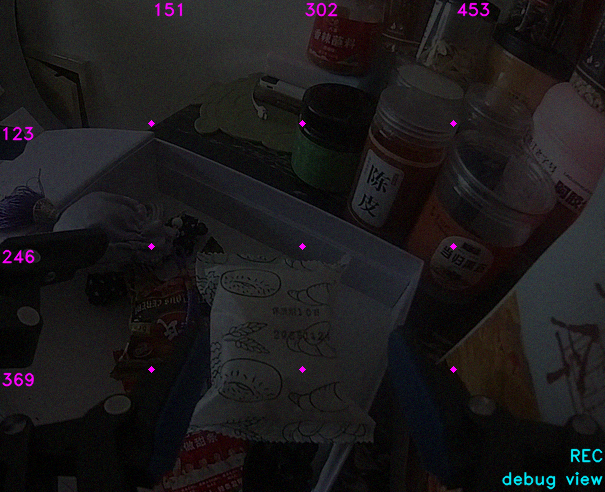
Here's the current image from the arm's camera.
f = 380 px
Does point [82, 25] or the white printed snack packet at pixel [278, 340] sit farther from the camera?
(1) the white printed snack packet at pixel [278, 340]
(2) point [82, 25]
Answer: (2) point [82, 25]
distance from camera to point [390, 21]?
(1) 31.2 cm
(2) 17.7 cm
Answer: (1) 31.2 cm
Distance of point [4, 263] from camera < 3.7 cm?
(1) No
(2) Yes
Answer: (1) No
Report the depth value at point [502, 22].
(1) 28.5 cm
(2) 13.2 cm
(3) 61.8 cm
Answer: (1) 28.5 cm
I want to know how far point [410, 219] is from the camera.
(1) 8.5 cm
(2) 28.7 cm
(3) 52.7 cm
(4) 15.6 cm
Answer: (2) 28.7 cm
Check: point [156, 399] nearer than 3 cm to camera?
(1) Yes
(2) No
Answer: (2) No
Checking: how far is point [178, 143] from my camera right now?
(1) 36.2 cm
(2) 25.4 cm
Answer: (1) 36.2 cm
